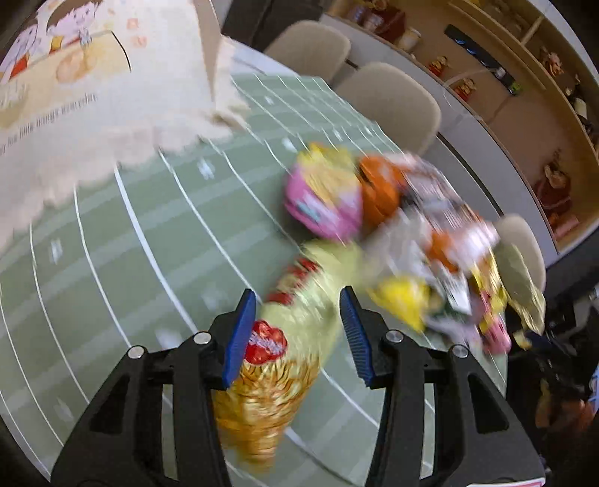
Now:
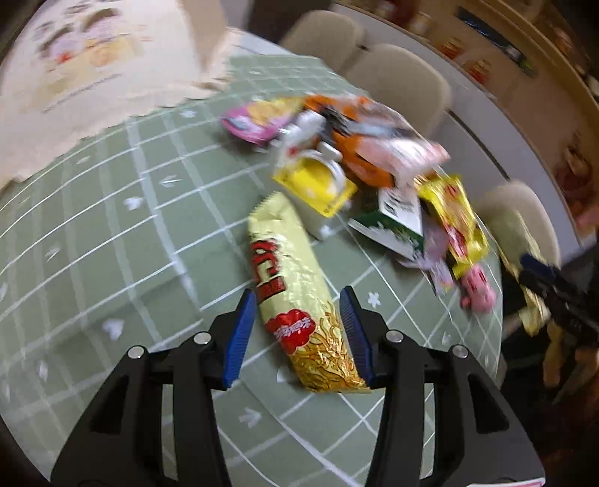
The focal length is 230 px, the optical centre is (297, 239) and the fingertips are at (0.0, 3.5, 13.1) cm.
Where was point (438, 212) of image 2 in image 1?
[476, 280]
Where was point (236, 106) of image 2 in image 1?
[268, 155]
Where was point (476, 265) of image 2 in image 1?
[496, 317]
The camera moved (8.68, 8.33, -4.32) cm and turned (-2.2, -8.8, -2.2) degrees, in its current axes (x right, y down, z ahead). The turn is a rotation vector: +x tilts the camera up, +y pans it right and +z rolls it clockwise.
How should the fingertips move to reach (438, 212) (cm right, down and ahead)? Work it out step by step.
Match in image 1: (476, 280)
Lens distortion: too large to triangulate
Depth ≈ 21.7 cm
Right of the camera ≈ 15.5 cm
Down from the camera ≈ -3.0 cm
Offset = (right, down, depth) − fingertips = (15.5, -3.0, 21.7) − (0.0, 3.5, 13.1) = (15.5, -6.5, 8.6) cm
Between the fingers? no
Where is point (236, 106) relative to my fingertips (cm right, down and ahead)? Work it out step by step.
Match in image 1: (268, 155)
Lens distortion: too large to triangulate
Depth ≈ 25.8 cm
Right of the camera ≈ -7.9 cm
Down from the camera ≈ -17.4 cm
Offset = (right, down, depth) − fingertips = (-7.9, -17.4, 25.8) − (0.0, 3.5, 13.1) = (-7.9, -20.9, 12.7) cm
Between the fingers? no
